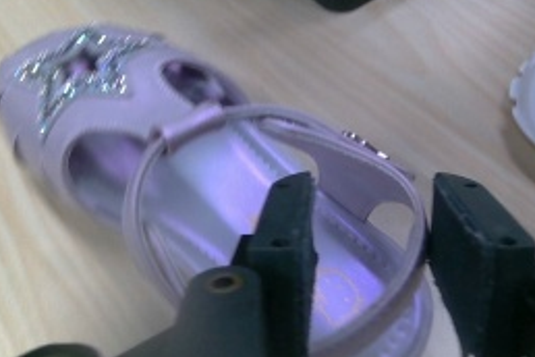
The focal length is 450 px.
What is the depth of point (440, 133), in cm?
18.8
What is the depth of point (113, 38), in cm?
15.3
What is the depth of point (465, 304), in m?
0.08
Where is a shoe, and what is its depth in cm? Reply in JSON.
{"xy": [96, 88], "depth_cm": 13.9}
